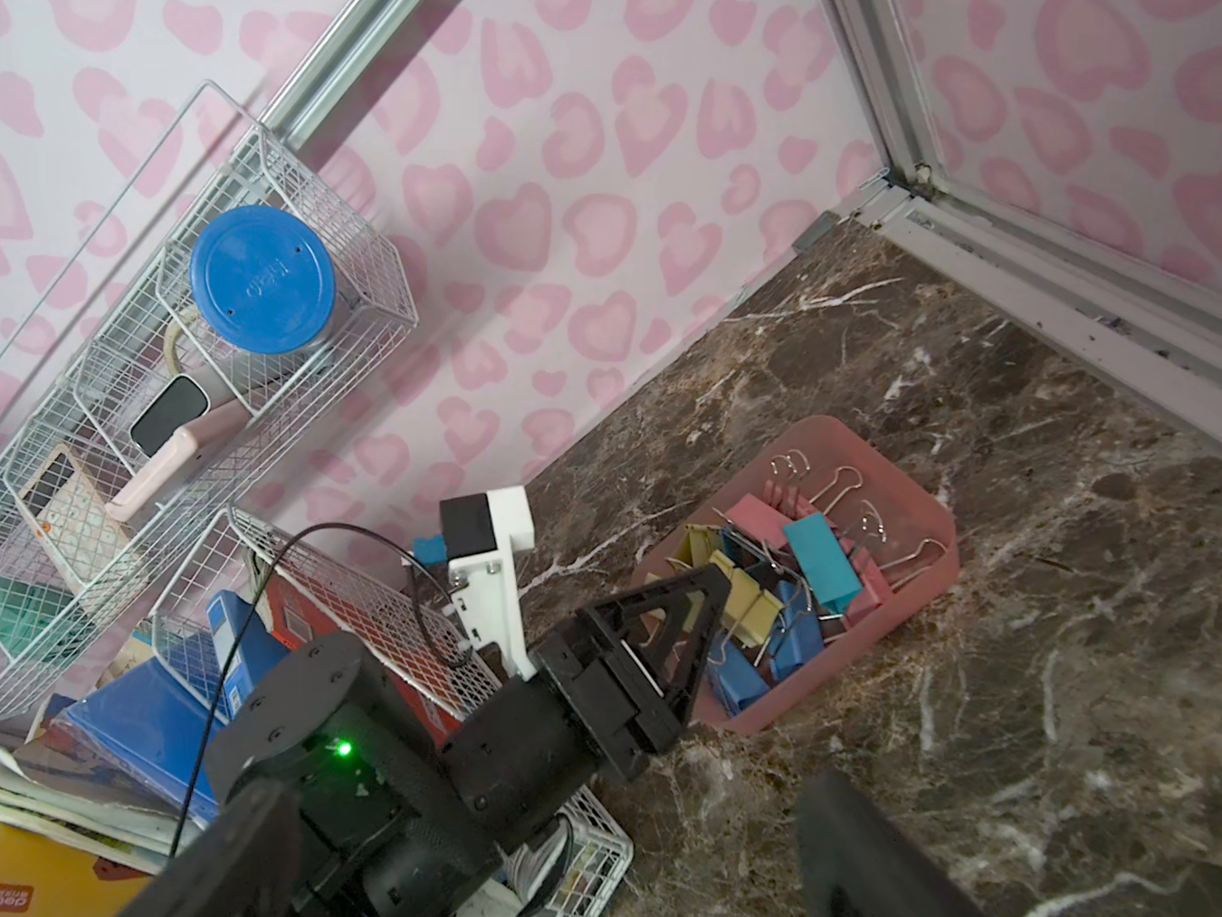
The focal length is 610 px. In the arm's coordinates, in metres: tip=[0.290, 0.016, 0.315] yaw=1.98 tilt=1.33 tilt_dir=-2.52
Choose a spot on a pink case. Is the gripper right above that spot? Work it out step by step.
Pink case: at (197, 438)
Where the gripper would land: below the image
Error right in the image ≈ -0.252 m
Error up in the image ≈ 0.237 m
Image right, in the arm's axes = (cos(yaw), sin(yaw)) = (cos(1.98), sin(1.98)) = (-0.398, 0.917)
Image up, in the arm's axes = (-sin(yaw), cos(yaw)) = (-0.917, -0.398)
Move = error right × image right + error up × image up = -0.252 × (-0.398, 0.917) + 0.237 × (-0.917, -0.398) = (-0.117, -0.325) m
Target = tip + move = (0.290, 0.016) + (-0.117, -0.325) = (0.173, -0.309) m
Length of the move = √((-0.117)² + (-0.325)²) = 0.345 m
Lined up (within 0.02 m)? 0.345 ≥ 0.02, so no
